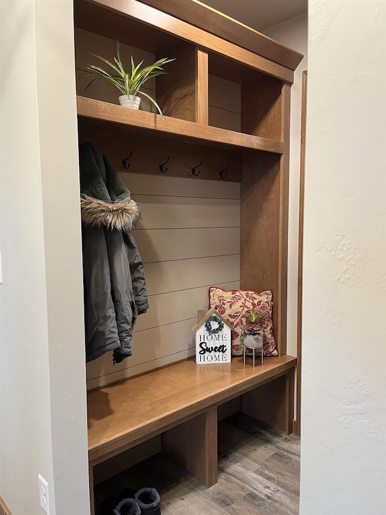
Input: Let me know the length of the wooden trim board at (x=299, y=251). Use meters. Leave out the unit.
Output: 2.03
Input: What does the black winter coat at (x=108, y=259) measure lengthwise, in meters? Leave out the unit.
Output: 0.94
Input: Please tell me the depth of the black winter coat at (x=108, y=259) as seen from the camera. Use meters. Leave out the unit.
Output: 2.55
